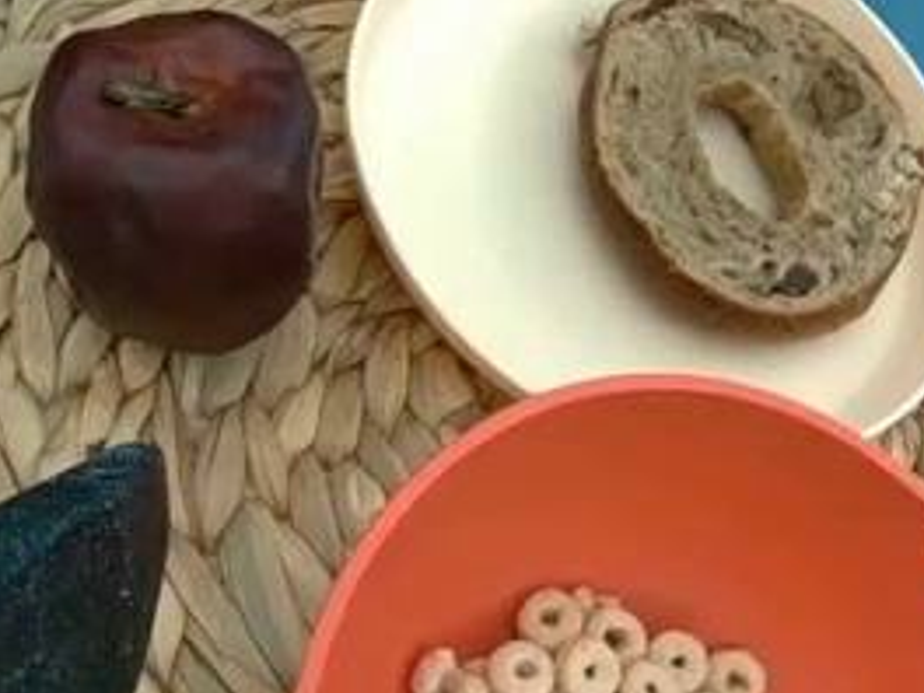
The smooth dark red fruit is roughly 5 cm across.
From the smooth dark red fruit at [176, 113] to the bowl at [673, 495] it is 12 cm.
